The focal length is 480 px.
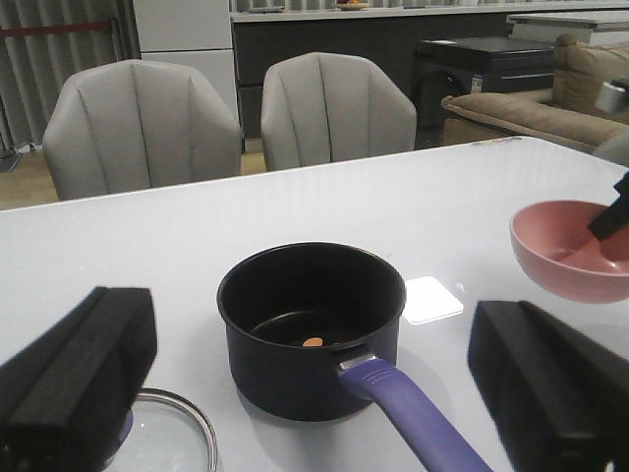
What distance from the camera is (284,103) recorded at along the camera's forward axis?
4.402 ft

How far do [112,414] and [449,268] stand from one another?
1.894 ft

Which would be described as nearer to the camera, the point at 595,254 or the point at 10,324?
the point at 595,254

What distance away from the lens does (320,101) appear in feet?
4.673

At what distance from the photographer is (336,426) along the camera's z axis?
40.4 centimetres

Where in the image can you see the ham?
(313,340)

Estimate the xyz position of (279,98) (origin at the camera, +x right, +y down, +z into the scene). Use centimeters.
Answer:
(-9.8, -31.7, 132.8)

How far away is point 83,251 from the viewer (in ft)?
2.237

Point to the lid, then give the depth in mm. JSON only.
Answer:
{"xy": [168, 433], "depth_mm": 403}

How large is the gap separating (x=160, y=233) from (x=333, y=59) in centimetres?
90.7

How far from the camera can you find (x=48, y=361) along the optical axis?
3.34 inches

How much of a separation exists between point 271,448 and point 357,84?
1.193 m

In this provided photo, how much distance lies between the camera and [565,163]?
97.7 cm

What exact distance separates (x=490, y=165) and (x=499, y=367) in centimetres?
95.1

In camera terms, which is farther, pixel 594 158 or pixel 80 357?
pixel 594 158

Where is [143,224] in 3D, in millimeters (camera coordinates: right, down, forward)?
(-268, 17, 758)

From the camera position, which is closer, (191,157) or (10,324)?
(10,324)

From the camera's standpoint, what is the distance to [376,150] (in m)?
1.449

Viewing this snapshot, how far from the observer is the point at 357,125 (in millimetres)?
1444
